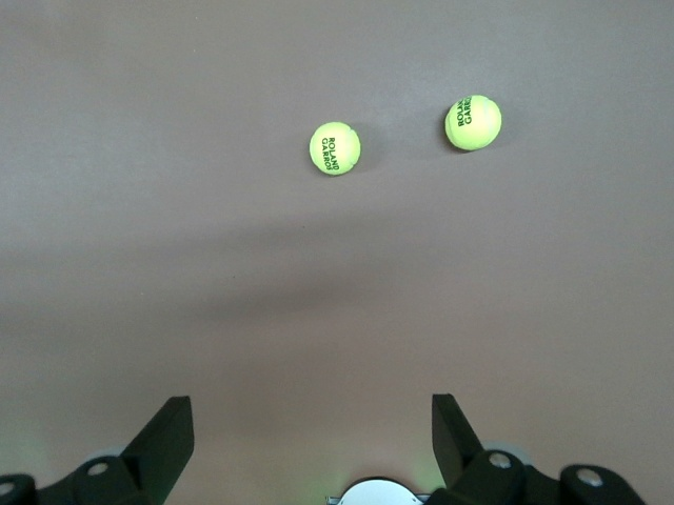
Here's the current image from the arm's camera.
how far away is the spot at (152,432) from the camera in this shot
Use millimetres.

122

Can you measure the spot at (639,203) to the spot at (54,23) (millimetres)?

857

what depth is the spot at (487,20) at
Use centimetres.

52.1

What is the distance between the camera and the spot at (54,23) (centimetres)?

57.1

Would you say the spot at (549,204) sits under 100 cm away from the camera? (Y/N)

Y

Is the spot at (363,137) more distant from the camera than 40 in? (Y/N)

N

